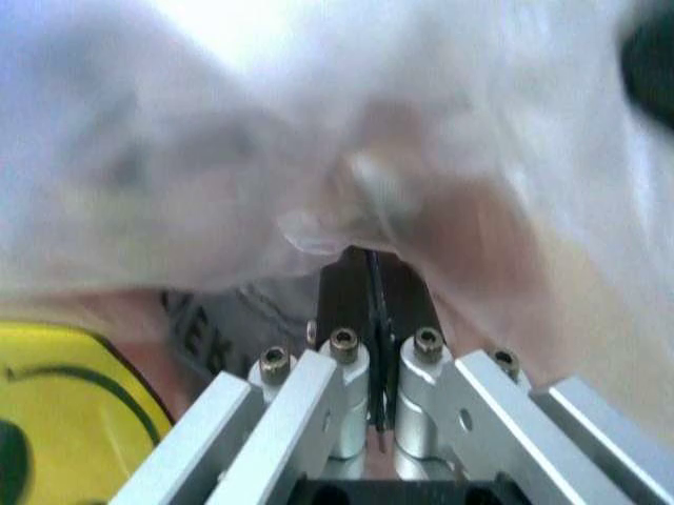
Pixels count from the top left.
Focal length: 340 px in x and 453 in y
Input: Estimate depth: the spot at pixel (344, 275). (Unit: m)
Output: 0.117
